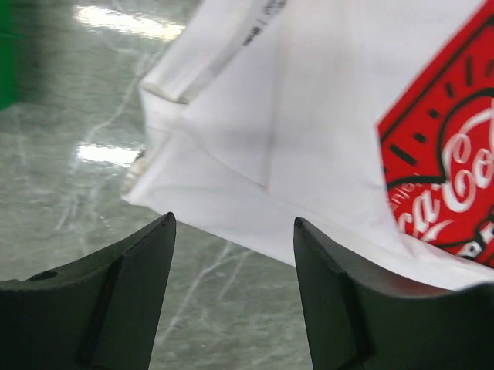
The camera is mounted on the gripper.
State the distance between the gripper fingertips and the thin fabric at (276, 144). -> 116 millimetres
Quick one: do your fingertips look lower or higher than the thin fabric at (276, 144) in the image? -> lower
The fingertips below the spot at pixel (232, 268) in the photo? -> no
